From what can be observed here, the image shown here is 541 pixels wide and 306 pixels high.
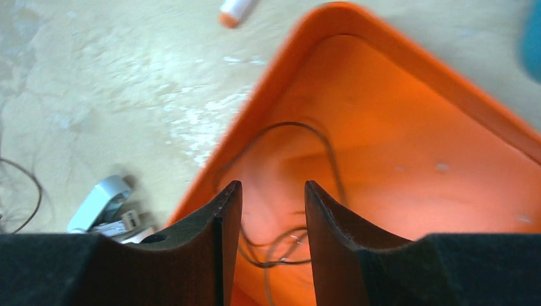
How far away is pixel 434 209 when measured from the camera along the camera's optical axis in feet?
0.53

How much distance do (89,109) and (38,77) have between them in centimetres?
5.5

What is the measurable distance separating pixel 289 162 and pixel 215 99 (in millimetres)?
65

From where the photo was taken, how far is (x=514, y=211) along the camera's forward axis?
0.15m

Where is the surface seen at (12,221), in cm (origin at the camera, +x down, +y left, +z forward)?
(6.1, 25.2, 26.2)

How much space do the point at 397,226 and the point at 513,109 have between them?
0.287 ft

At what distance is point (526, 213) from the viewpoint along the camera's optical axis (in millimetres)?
148

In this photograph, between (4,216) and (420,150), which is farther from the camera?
(4,216)

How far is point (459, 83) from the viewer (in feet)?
0.33

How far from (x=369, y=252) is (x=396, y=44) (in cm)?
9.6

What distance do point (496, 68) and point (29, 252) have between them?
0.19 m

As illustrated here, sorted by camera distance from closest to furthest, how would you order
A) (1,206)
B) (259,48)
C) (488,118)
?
(488,118), (259,48), (1,206)

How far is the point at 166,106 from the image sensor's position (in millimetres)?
196

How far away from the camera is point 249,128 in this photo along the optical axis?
0.16m

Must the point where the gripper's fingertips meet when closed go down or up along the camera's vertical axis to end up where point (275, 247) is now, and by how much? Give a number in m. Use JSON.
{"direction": "down", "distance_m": 0.047}

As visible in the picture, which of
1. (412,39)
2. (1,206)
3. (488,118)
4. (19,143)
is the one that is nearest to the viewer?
(488,118)

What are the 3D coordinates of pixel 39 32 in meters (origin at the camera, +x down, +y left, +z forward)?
(-0.098, 0.183, 0.213)

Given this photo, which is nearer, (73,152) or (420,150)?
(420,150)

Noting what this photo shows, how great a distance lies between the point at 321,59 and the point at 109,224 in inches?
7.63

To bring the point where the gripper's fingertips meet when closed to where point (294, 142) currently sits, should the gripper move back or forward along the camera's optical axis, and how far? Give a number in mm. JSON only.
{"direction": "forward", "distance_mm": 25}

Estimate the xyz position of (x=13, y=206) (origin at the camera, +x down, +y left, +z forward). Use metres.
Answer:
(0.046, 0.248, 0.258)

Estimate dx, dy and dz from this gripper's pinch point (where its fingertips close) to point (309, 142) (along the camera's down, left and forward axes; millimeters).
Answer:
(-25, -23, 22)

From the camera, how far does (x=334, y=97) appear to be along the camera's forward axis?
16.3 cm

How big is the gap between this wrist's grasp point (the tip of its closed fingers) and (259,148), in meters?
0.04

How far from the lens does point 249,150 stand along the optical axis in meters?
0.18

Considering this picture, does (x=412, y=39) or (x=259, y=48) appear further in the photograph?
(x=259, y=48)

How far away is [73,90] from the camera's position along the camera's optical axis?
8.47 inches
